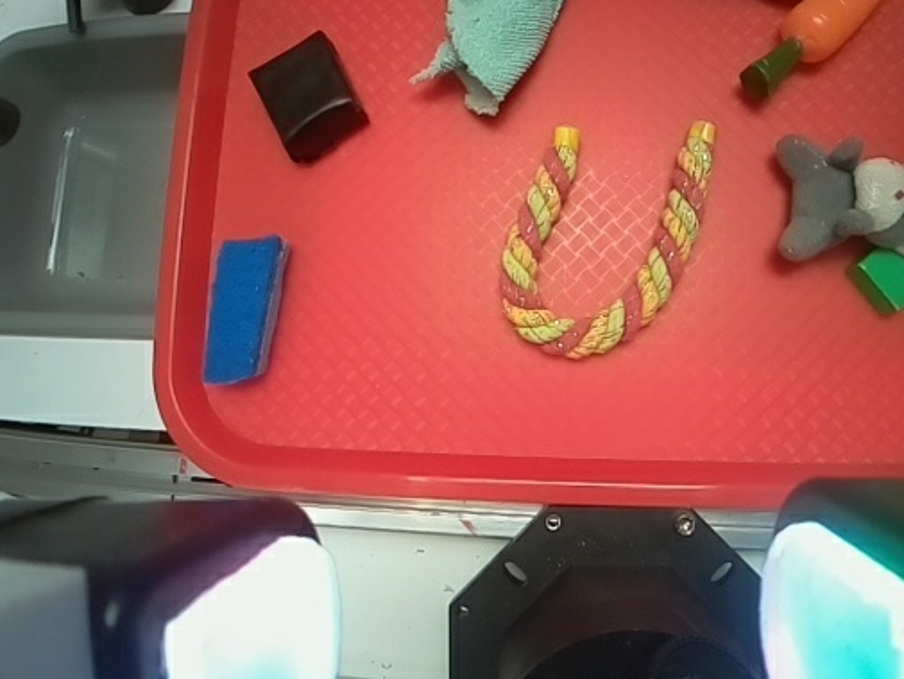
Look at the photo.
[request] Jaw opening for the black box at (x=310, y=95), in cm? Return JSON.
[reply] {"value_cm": 4.0}
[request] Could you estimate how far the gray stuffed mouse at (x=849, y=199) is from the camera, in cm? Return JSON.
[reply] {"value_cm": 25.9}
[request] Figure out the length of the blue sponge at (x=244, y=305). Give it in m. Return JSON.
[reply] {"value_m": 0.067}
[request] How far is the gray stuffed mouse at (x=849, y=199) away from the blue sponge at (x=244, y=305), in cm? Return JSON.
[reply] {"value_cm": 28.0}
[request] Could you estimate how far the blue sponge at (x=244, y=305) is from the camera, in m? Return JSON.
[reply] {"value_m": 0.271}
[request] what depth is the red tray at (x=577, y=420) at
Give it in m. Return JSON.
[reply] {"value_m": 0.274}
